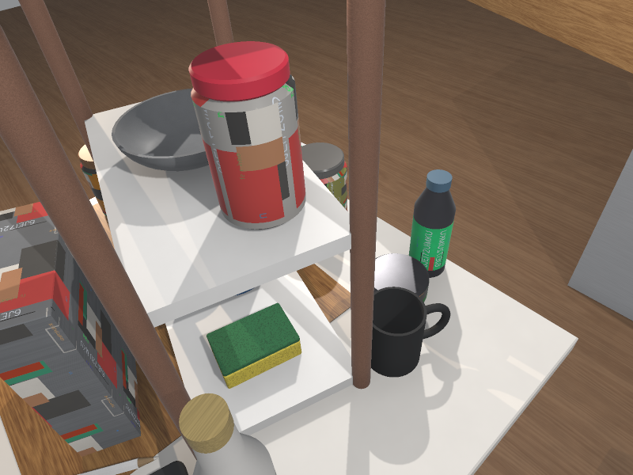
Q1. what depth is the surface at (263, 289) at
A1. About 62.7 centimetres.

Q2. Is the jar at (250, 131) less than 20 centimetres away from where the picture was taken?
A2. No.

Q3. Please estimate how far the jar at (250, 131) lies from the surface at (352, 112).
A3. About 7.1 centimetres.

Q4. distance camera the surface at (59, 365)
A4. About 39.4 centimetres.

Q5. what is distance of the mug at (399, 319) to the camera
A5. About 56.6 centimetres.

